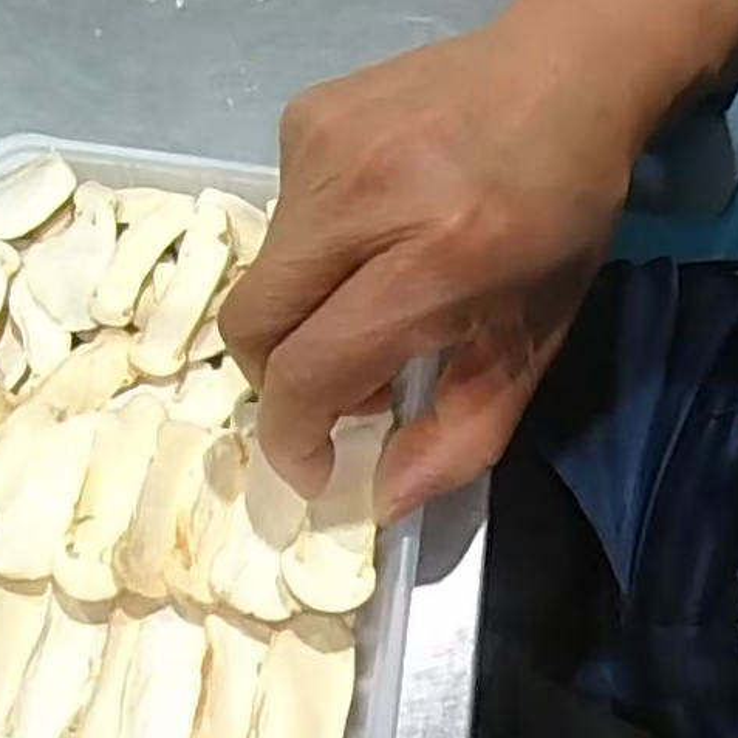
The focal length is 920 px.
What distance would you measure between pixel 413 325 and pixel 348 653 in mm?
94

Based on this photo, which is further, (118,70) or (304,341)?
(118,70)

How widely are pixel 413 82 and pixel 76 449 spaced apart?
132 mm

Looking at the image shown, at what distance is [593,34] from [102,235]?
0.160 m

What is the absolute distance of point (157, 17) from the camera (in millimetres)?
364

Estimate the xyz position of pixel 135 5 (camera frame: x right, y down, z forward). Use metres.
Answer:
(-0.097, -0.151, 0.366)

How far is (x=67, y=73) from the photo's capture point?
0.348m

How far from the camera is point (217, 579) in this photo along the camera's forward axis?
233 mm

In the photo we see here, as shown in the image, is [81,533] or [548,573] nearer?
[81,533]

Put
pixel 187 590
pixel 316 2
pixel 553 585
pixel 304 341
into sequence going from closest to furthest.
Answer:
pixel 304 341, pixel 187 590, pixel 316 2, pixel 553 585

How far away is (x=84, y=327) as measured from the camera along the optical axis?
0.918 ft

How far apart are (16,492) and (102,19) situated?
0.699 feet

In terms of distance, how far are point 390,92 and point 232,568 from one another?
0.124 meters

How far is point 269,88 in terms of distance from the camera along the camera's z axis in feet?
1.153

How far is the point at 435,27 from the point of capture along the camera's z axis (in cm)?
37.4

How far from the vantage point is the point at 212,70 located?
354mm

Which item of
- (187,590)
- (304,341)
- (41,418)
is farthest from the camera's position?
(41,418)

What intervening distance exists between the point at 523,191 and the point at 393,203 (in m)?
0.030

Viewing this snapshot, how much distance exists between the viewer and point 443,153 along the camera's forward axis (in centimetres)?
20.1

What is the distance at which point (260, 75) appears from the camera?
354 millimetres

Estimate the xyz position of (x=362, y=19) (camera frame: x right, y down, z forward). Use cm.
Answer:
(-0.3, -14.3, 36.9)

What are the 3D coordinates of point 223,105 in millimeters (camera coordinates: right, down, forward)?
(-57, -102, 347)

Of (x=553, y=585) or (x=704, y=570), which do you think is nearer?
(x=704, y=570)
